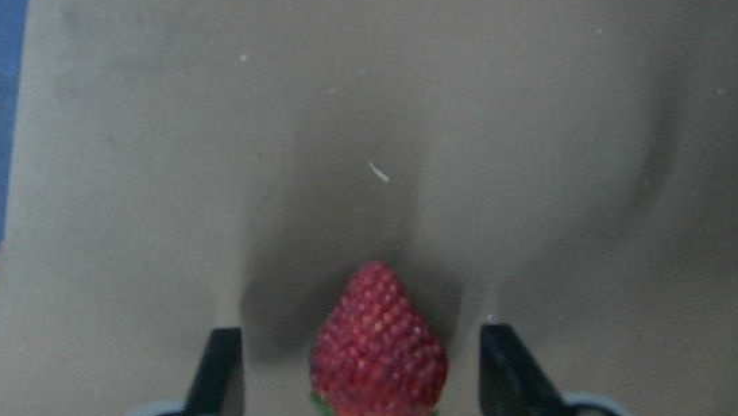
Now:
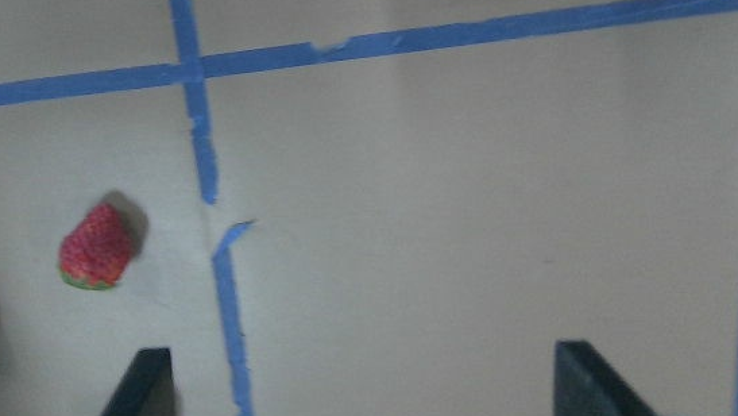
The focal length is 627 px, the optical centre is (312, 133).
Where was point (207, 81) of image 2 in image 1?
out of view
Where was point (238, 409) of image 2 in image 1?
out of view
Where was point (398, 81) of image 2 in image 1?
out of view
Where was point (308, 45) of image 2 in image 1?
out of view
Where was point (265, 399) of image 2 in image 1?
out of view
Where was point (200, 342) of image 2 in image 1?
out of view
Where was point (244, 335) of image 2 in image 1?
out of view
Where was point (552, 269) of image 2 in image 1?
out of view
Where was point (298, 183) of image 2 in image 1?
out of view
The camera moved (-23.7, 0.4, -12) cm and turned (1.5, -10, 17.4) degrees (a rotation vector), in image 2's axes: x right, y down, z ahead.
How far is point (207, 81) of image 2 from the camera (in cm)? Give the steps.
Match in image 1: out of view, so can't triangulate
Estimated depth ~ 27.5 cm
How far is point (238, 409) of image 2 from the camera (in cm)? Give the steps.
Match in image 1: out of view, so can't triangulate
Estimated depth ~ 31.2 cm
